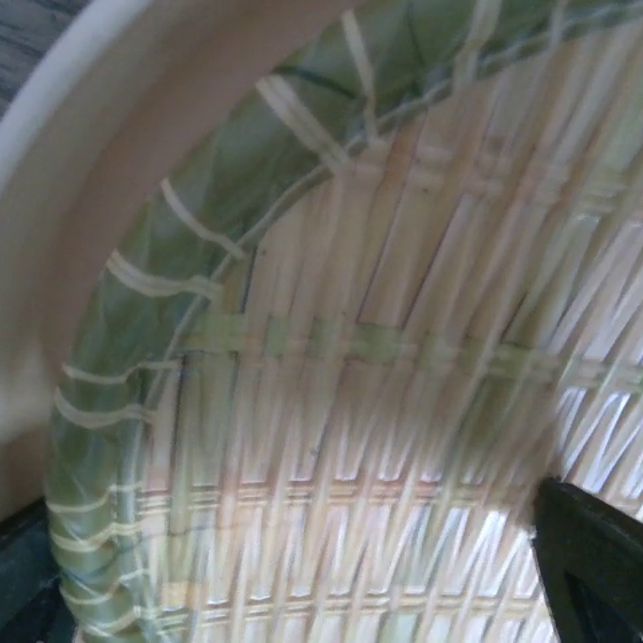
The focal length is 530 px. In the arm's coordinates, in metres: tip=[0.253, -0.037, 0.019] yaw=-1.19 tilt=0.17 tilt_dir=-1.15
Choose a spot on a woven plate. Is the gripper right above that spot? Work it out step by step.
Woven plate: at (308, 425)
Where the gripper would land: (312, 517)
Offset right in the picture ≈ 0.000 m
Offset up in the picture ≈ 0.019 m
Picture right, in the arm's axes = (cos(yaw), sin(yaw)) = (cos(-1.19), sin(-1.19)) = (0.372, -0.928)
Picture up, in the arm's axes = (-sin(yaw), cos(yaw)) = (0.928, 0.372)
Move = offset right · picture right + offset up · picture up = 0.000 · (0.372, -0.928) + 0.019 · (0.928, 0.372) = (0.018, 0.007) m
Goal = tip + move = (0.253, -0.037) + (0.018, 0.007) = (0.271, -0.030) m
Length of the move = √(0.018² + 0.007²) = 0.019 m
Lined up (within 0.02 m)? 0.019 < 0.02, so yes
